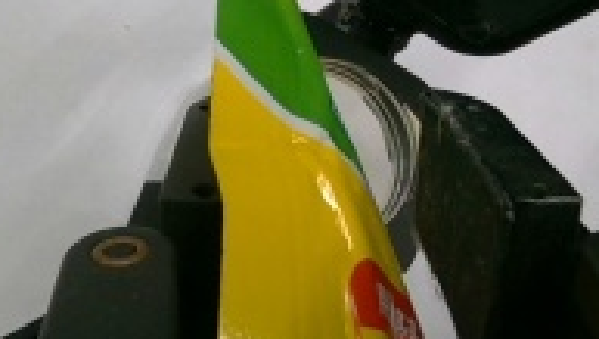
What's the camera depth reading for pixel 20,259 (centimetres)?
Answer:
approximately 23.7 cm
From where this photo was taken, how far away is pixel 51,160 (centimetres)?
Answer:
approximately 24.8 cm
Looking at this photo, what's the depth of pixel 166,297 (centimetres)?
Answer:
approximately 6.9 cm
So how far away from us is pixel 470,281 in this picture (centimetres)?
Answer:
approximately 9.2 cm
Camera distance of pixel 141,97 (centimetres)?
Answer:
approximately 26.9 cm
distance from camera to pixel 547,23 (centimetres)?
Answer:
approximately 20.4 cm
